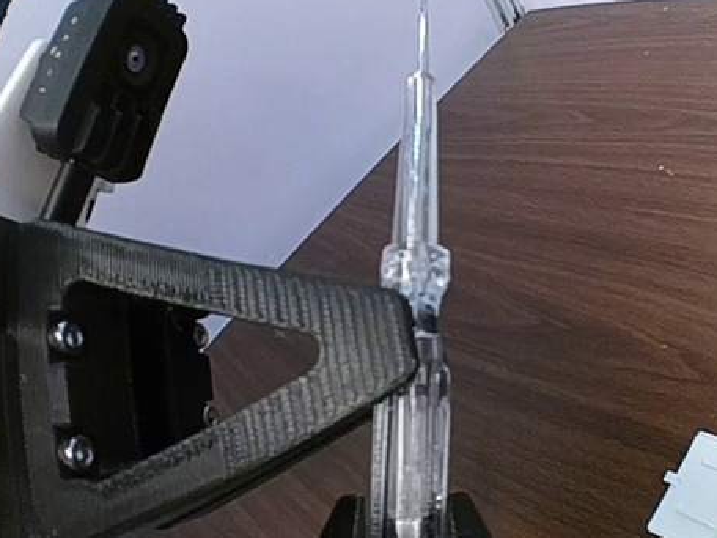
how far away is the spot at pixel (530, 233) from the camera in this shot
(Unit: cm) 33.3 cm.
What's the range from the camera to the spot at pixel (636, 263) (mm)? 271 mm.
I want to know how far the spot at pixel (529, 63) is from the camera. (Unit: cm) 50.1 cm.
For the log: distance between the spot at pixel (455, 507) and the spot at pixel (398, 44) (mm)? 572 mm.
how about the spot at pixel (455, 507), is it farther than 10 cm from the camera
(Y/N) N.
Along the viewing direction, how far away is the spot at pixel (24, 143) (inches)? 4.5 in.
